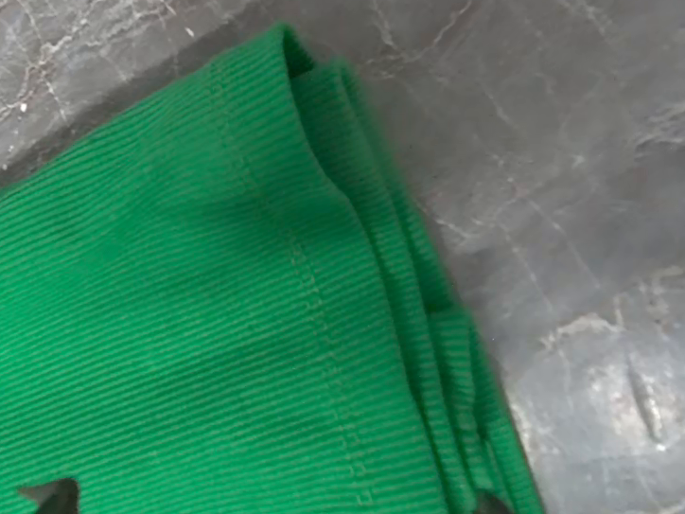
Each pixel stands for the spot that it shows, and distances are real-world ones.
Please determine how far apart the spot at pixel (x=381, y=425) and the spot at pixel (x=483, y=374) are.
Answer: Around 2.4 cm, point to point.
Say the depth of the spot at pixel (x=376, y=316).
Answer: Looks like 14.5 cm.
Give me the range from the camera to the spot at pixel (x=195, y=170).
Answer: Looks like 14.1 cm.
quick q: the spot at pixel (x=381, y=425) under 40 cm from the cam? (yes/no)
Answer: yes
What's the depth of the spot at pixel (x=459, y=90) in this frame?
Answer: The spot at pixel (x=459, y=90) sits about 13.4 cm away.
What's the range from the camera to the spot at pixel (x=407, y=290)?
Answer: Close to 14.3 cm.
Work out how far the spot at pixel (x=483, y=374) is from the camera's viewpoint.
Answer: I'd estimate 14.7 cm.
